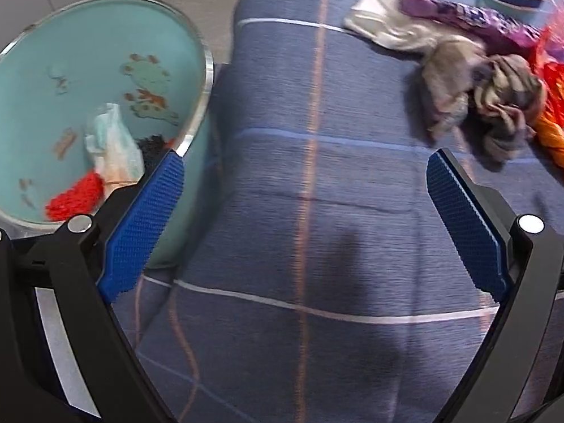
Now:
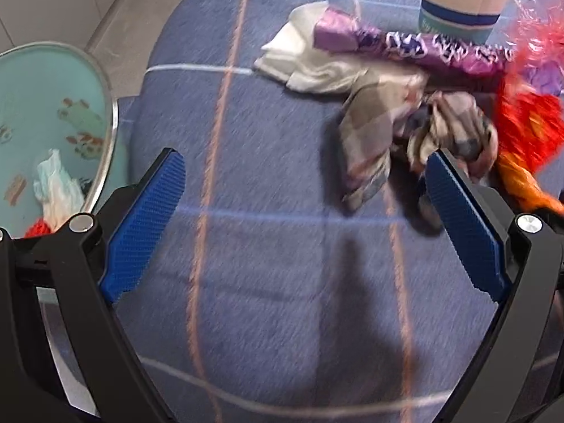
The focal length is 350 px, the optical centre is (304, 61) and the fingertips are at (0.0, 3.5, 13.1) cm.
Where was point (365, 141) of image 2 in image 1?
[449, 82]
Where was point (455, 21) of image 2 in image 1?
[509, 2]
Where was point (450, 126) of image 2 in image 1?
[509, 78]
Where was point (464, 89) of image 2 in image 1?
[517, 54]
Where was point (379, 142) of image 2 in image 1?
[461, 82]
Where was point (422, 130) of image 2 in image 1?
[486, 82]
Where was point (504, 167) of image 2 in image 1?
[539, 123]
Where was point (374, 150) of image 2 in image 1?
[457, 89]
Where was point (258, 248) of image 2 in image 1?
[360, 170]
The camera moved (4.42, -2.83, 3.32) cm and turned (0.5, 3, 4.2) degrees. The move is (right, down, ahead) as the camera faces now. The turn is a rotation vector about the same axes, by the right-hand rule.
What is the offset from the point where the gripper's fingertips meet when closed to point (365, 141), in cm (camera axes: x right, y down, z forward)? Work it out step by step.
In image 1: (449, 82)
Lens distortion: small
Without the rotation = (449, 82) rotated by (-0.5, -3, -4.2) degrees = (429, 75)
Disparity in y = 75 - 141 = -66 px
Pixels from centre = 75 - 61 = 14 px
Depth = (focal length · move down - pixels from centre · move ahead) / disparity = (350 · (-2.83) - 14 · 3.32) / (-66) = (-990.5 - 46.48) / (-66) = -1036.98 / (-66) = 15.7 cm
Right of the camera ≈ 2.8 cm
Down from the camera ≈ 3.8 cm
Offset = (right, down, depth) - fingertips = (2.8, 3.8, 15.7) - (0.0, 3.5, 13.1) = (2.8, 0.3, 2.6) cm
If I closed now, would that point be between the fingertips? no
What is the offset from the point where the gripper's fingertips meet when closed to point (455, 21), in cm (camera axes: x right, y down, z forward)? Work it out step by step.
In image 1: (509, 2)
Lens distortion: too large to triangulate
Depth ≈ 20.6 cm
Right of the camera ≈ 9.6 cm
Down from the camera ≈ -2.5 cm
Offset = (right, down, depth) - fingertips = (9.6, -2.5, 20.6) - (0.0, 3.5, 13.1) = (9.6, -6.0, 7.5) cm
If I closed now, would that point be between the fingertips? no
